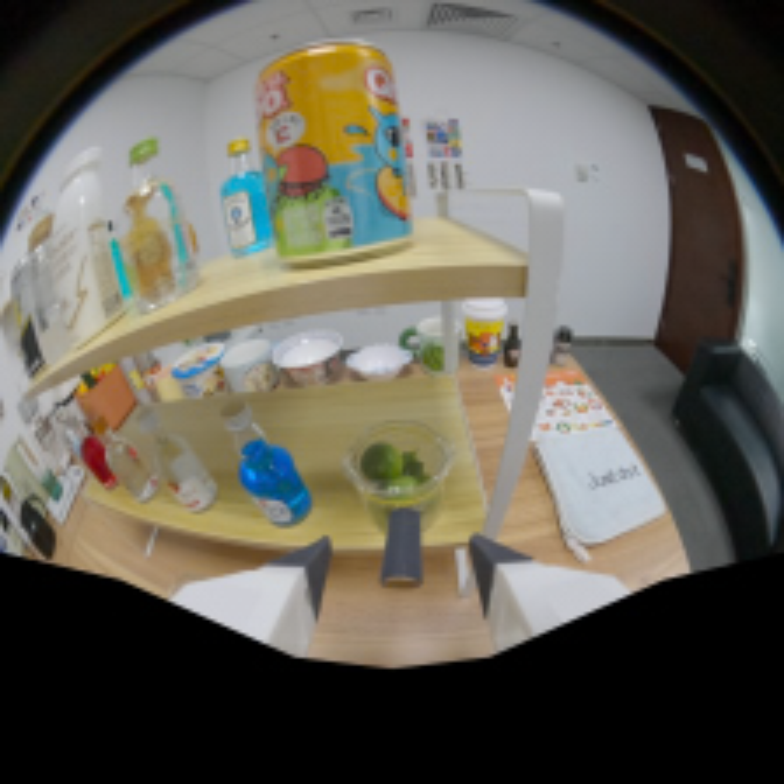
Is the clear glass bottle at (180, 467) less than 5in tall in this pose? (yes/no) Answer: yes
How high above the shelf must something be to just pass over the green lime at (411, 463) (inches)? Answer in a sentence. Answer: Measured up from the shelf, the highest point of the green lime at (411, 463) is at 2.3in.
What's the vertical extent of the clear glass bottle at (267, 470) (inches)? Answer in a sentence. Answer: As it sits, the clear glass bottle at (267, 470) is 3.9in tall.
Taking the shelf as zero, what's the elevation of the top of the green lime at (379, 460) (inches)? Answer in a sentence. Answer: Measured up from the shelf, the highest point of the green lime at (379, 460) is at 2.3in.
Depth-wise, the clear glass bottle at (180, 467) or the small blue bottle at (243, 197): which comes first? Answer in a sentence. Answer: Of the small blue bottle at (243, 197) and the clear glass bottle at (180, 467), the one nearer the lens is the small blue bottle.
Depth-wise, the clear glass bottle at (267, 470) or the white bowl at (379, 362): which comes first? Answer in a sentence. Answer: Of the clear glass bottle at (267, 470) and the white bowl at (379, 362), the lower depth value goes to the clear glass bottle.
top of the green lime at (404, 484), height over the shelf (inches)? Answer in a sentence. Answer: The top of the green lime at (404, 484) is 2.3in above the shelf.
